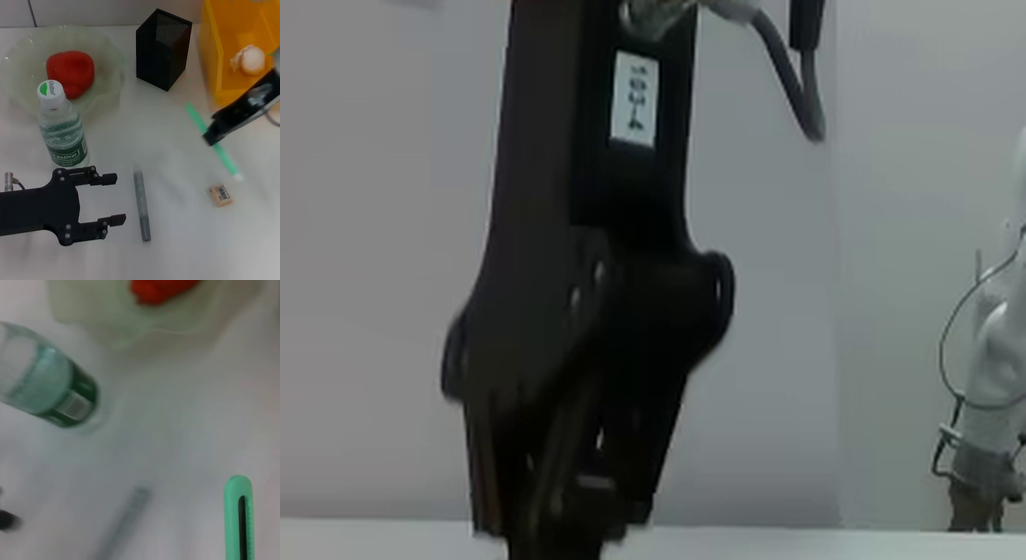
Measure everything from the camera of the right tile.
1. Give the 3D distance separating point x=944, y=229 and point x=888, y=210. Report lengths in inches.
3.3 inches
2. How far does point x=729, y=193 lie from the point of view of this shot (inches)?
32.0 inches
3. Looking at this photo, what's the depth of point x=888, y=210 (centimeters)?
244.6 centimeters
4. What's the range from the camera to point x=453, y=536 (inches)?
31.3 inches
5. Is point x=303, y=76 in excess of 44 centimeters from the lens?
yes
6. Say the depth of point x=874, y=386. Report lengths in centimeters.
248.4 centimeters
